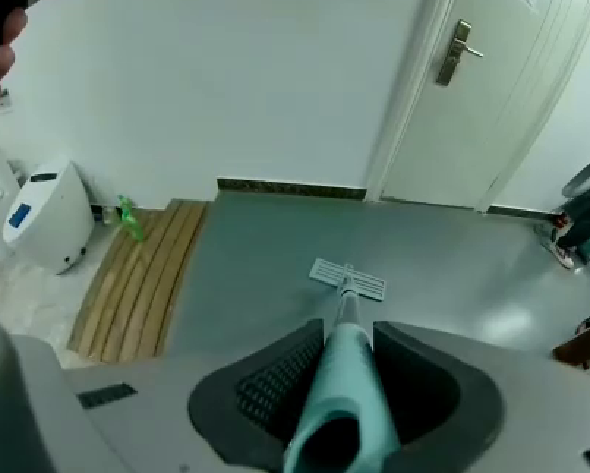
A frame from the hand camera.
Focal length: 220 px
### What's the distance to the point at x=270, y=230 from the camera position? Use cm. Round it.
130 cm

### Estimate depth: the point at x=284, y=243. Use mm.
1247 mm

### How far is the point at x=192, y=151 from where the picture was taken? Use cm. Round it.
130 cm

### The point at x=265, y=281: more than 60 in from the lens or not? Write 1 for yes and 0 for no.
0

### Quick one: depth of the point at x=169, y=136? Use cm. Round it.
122 cm

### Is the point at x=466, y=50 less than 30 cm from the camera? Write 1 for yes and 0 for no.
0

